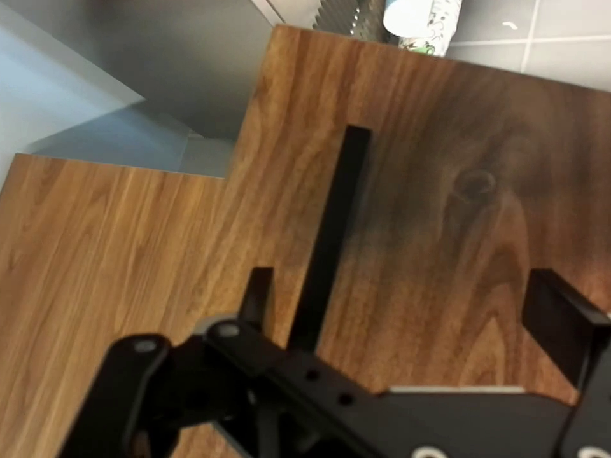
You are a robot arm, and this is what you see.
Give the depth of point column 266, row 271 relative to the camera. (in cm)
15.0 centimetres.
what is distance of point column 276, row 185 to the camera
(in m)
0.185 metres.
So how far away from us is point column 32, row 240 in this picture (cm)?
66.6 centimetres.
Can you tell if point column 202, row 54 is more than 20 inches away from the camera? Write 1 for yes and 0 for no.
1
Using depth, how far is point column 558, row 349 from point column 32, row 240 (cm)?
70.3 centimetres.
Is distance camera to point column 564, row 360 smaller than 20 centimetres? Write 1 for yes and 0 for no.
1
